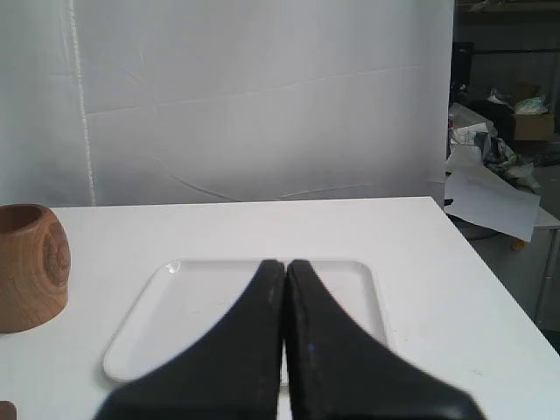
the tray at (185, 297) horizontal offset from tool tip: 10.4 centimetres left.
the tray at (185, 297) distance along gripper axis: 31.8 centimetres.
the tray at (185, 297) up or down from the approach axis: Down.
